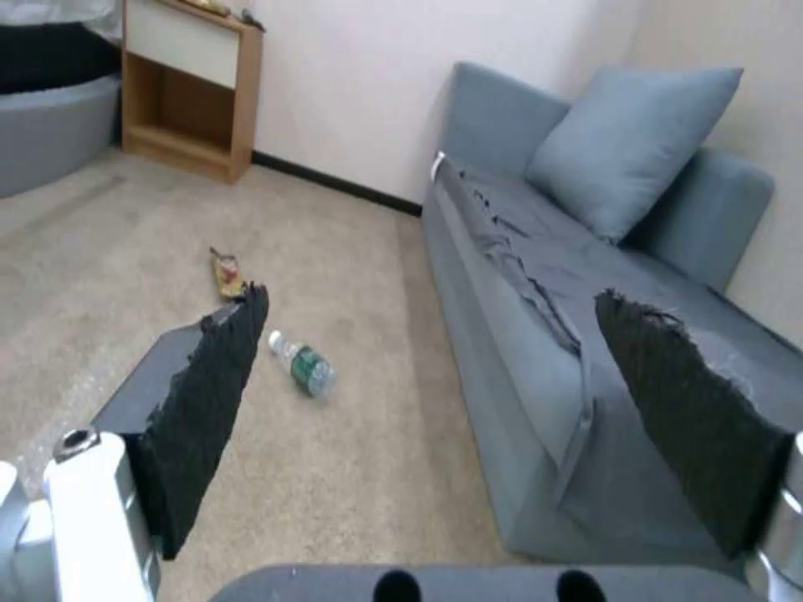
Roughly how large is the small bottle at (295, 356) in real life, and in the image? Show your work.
Physical span: about 16.2 cm
Opposite edges: (271, 332), (328, 388)
Span in pixels = sqrt((328 - 271)^2 + (388 - 332)^2) = 80 px
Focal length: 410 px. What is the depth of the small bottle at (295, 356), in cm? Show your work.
Depth = focal length * physical span / span in pixels = 410 * 16.2 / 80 = 83.0 cm
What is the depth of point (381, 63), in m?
1.79
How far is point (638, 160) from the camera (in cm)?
123.1
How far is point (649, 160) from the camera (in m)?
1.21
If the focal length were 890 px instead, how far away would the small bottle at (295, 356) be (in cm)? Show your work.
Depth = focal length * physical span / span in pixels = 890 * 16.2 / 80 = 180.2 cm
